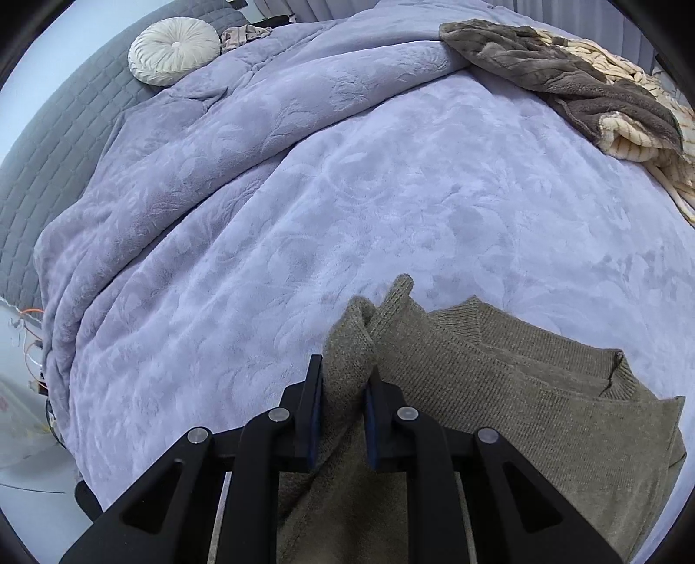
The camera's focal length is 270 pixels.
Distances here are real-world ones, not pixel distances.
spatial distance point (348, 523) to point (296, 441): 4.0 inches.
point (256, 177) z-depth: 11.4 inches.
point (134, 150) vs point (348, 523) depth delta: 14.7 inches.
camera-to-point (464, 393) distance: 5.6 inches.
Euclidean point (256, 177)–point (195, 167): 3.1 inches.
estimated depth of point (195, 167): 10.2 inches.
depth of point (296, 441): 2.7 inches.
